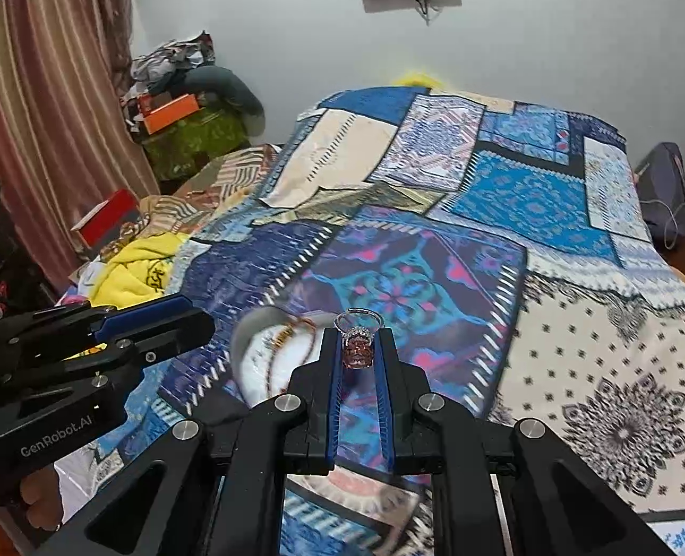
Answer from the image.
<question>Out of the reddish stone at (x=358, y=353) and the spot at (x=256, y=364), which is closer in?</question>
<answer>reddish stone</answer>
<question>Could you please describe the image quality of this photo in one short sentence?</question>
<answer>The photo is reasonably clear, but fine details look a little soft and smeared.</answer>
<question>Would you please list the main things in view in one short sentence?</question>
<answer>In view are a black gripper, a piece of jewellery with a pinkish stone, a heart-shaped container, a patchwork bedspread, a yellow cloth, an orange box and a striped curtain.</answer>
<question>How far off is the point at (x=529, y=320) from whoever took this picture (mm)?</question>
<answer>235</answer>
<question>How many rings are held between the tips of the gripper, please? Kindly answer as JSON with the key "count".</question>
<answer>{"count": 1}</answer>
